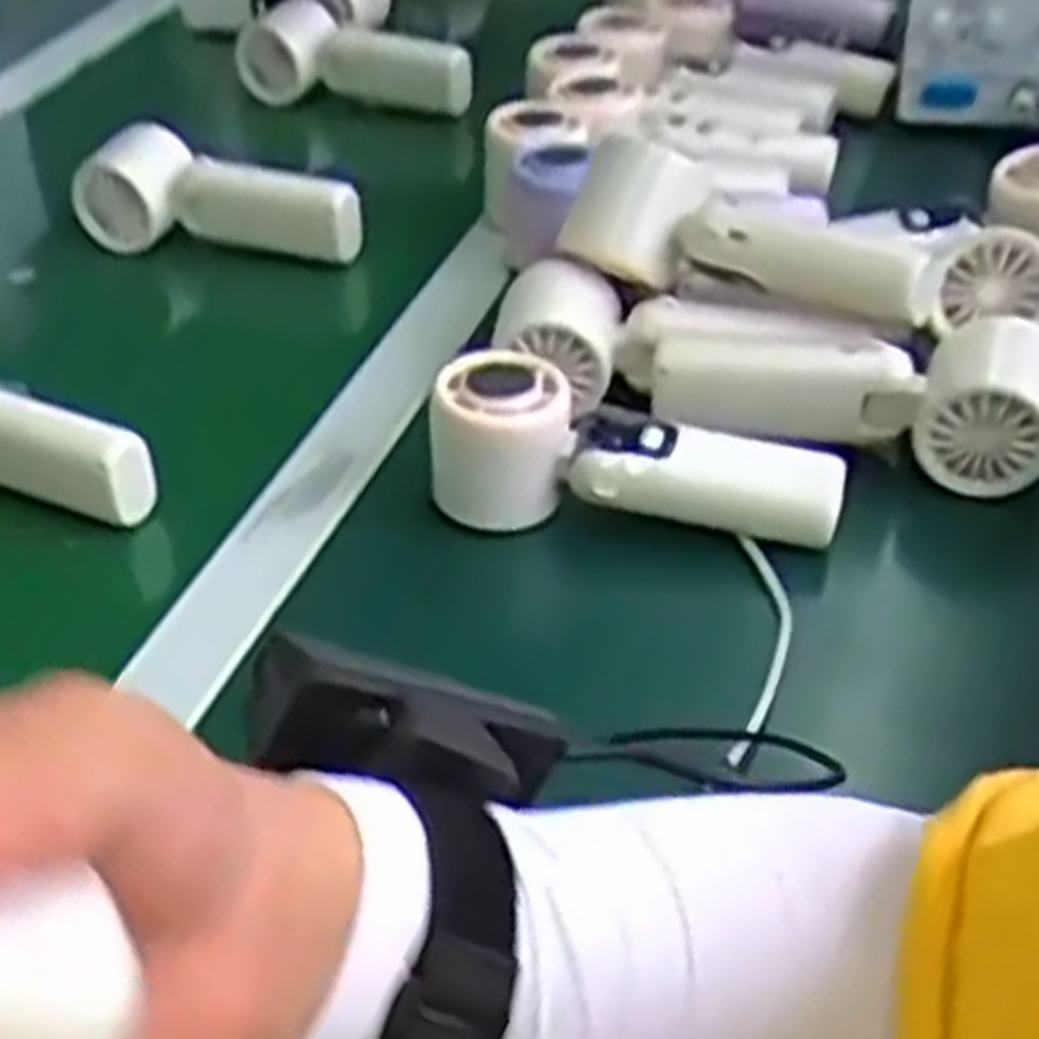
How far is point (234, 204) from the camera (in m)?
0.796
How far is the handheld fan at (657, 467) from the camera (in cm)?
57.4
